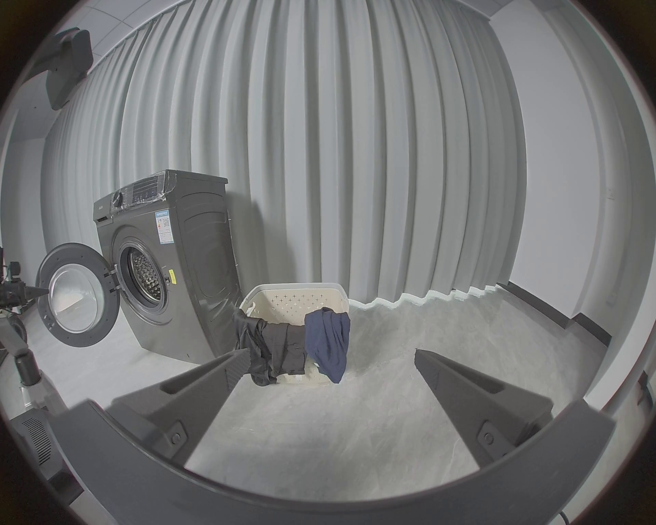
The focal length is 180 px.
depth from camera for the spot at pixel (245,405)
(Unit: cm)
It's roughly 52.7cm from the lens.
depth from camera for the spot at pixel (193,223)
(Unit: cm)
It's roughly 55.4cm from the lens.
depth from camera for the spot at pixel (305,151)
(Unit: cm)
It's roughly 84.6cm from the lens.
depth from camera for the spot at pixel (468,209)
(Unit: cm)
It's roughly 101.6cm from the lens.
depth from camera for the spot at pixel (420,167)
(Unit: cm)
It's roughly 95.0cm from the lens.
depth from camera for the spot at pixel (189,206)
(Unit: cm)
It's roughly 52.2cm from the lens.
